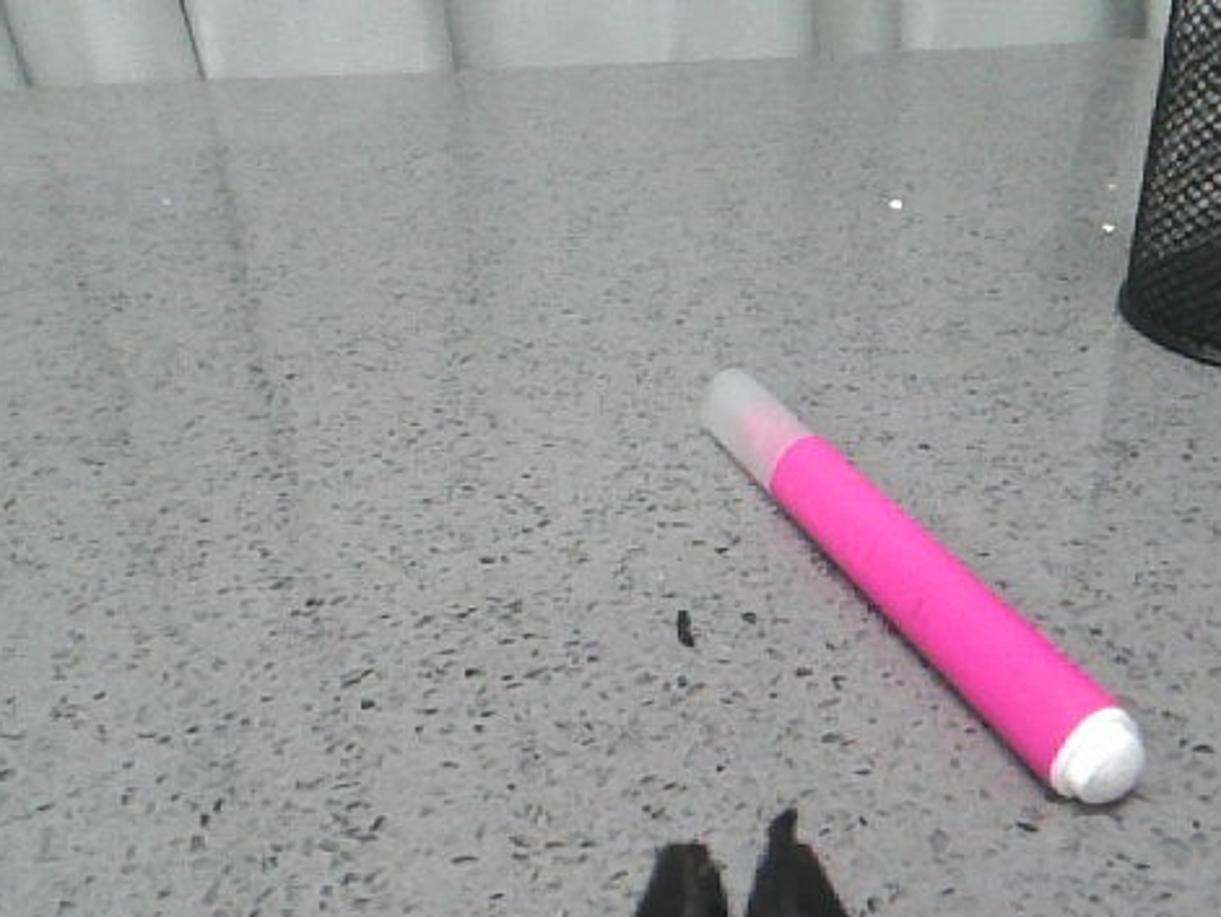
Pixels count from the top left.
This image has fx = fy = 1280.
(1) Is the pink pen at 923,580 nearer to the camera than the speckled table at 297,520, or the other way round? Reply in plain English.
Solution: Weighing the speckled table at 297,520 against the pink pen at 923,580 for camera distance, the nearer is the pink pen.
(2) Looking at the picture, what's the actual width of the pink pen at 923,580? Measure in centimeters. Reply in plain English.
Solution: The pink pen at 923,580 measures 1.6 cm across.
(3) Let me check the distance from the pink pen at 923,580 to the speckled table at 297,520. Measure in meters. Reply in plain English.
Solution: The vector from the pink pen at 923,580 to the speckled table at 297,520 has a length of 0.128 m.
